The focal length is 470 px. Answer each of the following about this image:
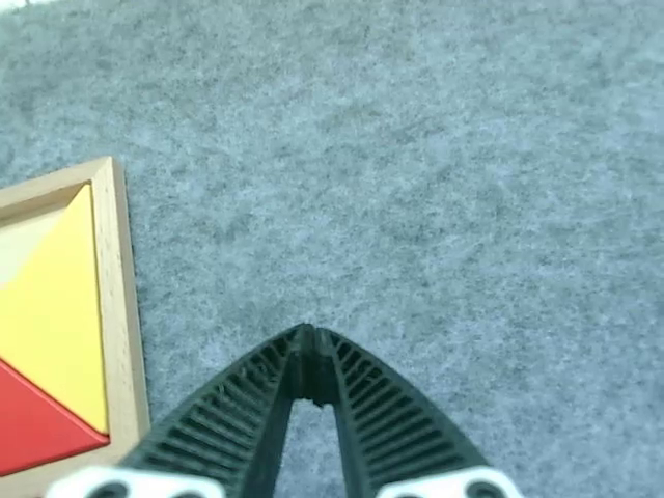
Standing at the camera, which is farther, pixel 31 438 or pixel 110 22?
pixel 110 22

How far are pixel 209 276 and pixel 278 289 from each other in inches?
1.07

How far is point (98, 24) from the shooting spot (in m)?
0.23

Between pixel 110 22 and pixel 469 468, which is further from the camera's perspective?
pixel 110 22

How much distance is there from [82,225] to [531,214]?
16.3 cm

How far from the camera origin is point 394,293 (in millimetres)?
159

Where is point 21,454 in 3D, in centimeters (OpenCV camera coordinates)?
(-10.2, 6.5, 14.7)

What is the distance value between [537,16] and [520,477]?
174 mm

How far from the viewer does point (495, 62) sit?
18.8 centimetres

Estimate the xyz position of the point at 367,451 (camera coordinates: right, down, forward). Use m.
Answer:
(0.004, 0.037, 0.086)

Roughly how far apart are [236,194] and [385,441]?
12.1 cm

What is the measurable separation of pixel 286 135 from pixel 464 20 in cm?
9.0

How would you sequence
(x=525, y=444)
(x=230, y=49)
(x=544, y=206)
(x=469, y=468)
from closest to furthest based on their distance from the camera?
(x=469, y=468) < (x=525, y=444) < (x=544, y=206) < (x=230, y=49)

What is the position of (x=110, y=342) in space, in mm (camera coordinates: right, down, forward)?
(-78, 31, 158)

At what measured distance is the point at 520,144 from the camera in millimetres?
172

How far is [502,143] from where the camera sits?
17.3 cm

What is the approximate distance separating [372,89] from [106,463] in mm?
163

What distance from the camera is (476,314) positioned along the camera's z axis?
0.15 m

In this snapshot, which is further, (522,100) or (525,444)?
(522,100)

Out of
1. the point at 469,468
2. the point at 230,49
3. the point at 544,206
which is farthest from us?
the point at 230,49

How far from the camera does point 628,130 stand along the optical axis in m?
0.17

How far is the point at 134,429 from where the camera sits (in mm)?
146

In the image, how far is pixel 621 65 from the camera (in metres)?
0.18
